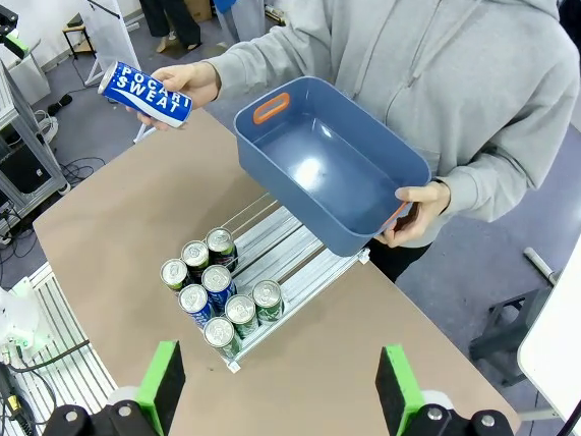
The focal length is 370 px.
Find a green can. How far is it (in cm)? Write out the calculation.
Location: (268, 295)
Edge pixels: (255, 304), (281, 298)
Apparent size = √((281 − 255)² + (304 − 298)²) = 27 px
True size ≈ 4.5 cm
Depth = focal length × true size ÷ apparent size = 370 × 4.5 ÷ 27 = 61.7 cm
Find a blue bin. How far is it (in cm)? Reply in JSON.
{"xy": [327, 159], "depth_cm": 66.3}
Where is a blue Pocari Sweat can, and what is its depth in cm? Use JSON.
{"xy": [125, 85], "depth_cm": 41.7}
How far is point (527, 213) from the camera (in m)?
1.86
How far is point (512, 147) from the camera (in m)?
0.53
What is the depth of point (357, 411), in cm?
65.9
